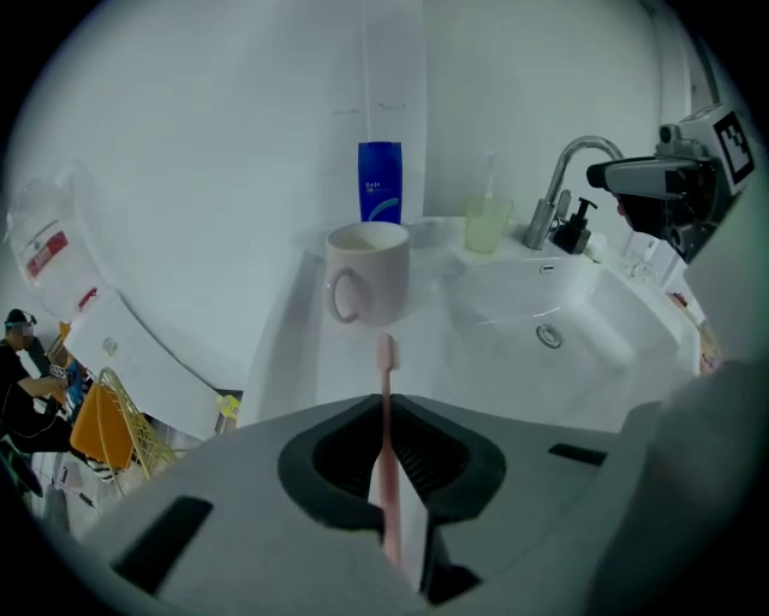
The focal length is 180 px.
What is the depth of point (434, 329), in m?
0.198
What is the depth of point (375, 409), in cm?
9.3
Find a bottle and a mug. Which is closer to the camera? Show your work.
Bottle: at (379, 181), depth ≈ 19.5 cm
Mug: at (367, 274), depth ≈ 15.2 cm
Compare the depths: 15.2 < 19.5
Closer to the camera: mug
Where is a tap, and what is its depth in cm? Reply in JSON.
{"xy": [541, 224], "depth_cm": 29.4}
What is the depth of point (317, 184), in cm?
26.8
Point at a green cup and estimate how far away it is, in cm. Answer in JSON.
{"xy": [486, 225], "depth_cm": 25.9}
